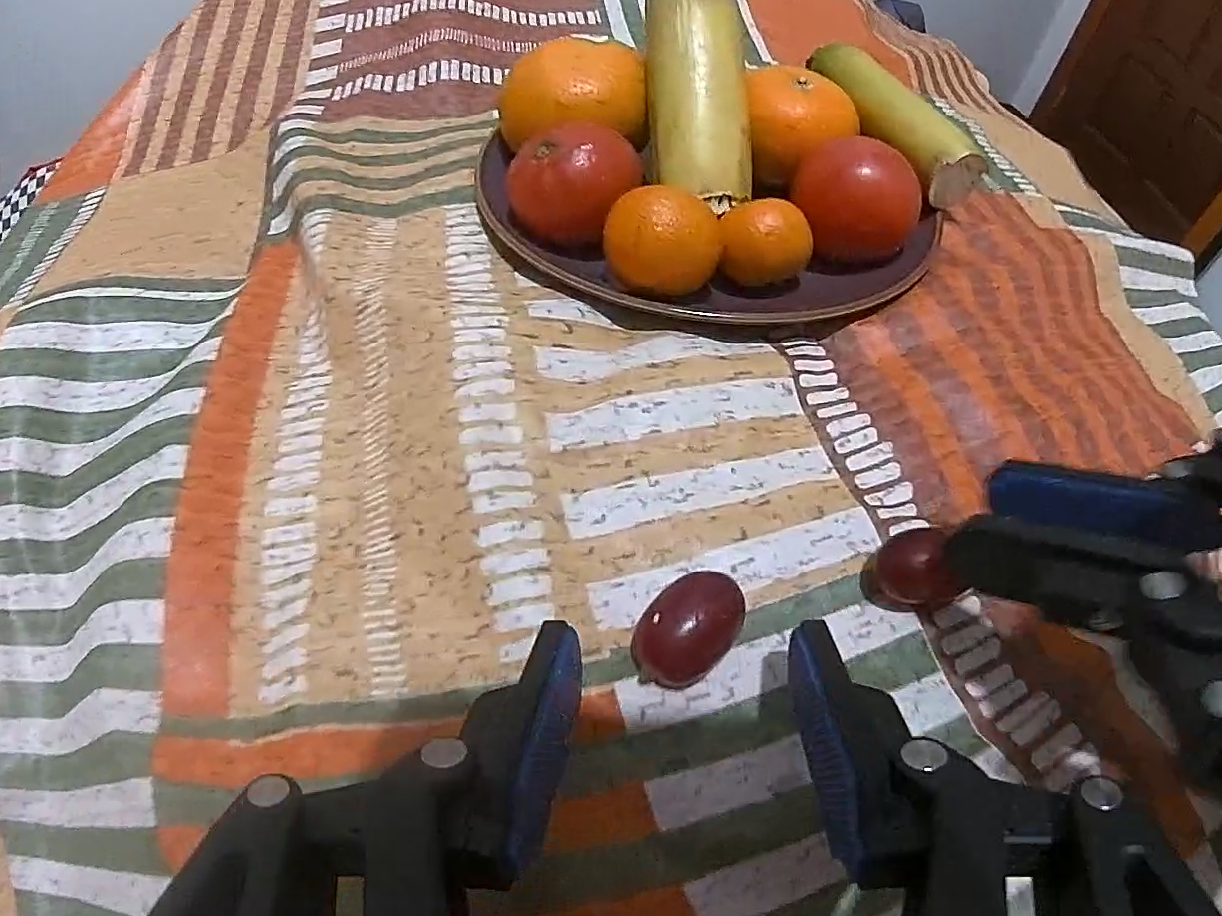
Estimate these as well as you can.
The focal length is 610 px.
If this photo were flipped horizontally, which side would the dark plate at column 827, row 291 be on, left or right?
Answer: left
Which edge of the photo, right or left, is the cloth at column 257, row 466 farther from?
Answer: right
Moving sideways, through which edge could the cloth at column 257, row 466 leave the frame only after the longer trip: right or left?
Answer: right
